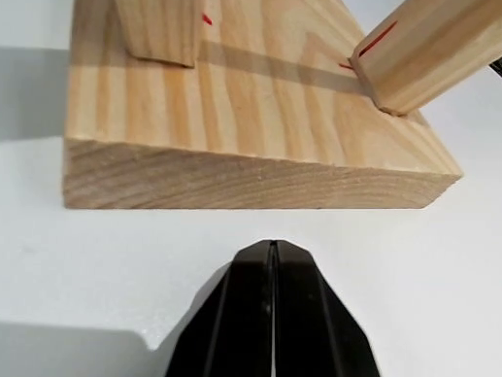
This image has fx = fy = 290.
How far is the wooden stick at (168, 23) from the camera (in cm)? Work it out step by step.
Physical span ~ 2.3 cm
Edge pixels: (121, 23), (202, 23)
Span in pixels = 202 - 121 = 81 px
Depth = focal length * physical span / span in pixels = 290 * 2.3 / 81 = 8.2 cm
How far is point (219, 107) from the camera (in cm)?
9.7
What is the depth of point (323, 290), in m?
0.07
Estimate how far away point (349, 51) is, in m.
0.17
